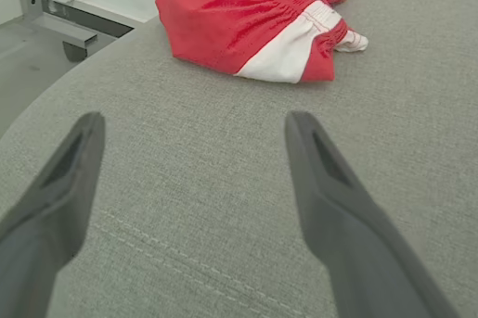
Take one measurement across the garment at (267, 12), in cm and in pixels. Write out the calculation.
Real size ≈ 12.8 cm
Edges: (160, 19), (332, 8)
Size in pixels = √((332 − 160)² + (19 − 8)²) = 172 px
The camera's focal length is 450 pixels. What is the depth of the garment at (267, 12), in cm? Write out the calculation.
Distance from the camera = focal length × real size ÷ size in pixels = 450 × 12.8 ÷ 172 = 33.5 cm
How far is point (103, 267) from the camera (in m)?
0.239
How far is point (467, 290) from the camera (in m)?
0.204
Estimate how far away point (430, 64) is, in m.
0.328
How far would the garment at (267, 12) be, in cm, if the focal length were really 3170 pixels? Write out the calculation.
Distance from the camera = focal length × real size ÷ size in pixels = 3170 × 12.8 ÷ 172 = 235.9 cm
